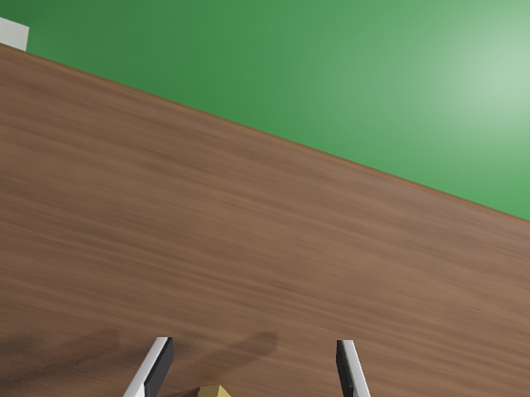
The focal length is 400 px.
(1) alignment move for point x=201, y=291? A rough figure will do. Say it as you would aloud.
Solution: Left by three centimetres and up by one centimetre.
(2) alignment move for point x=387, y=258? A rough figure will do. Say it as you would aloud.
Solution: Right by seven centimetres and up by three centimetres.
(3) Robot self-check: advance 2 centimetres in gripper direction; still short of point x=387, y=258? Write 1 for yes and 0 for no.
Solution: 1
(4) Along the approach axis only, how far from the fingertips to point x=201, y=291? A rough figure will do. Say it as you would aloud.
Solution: Three centimetres.
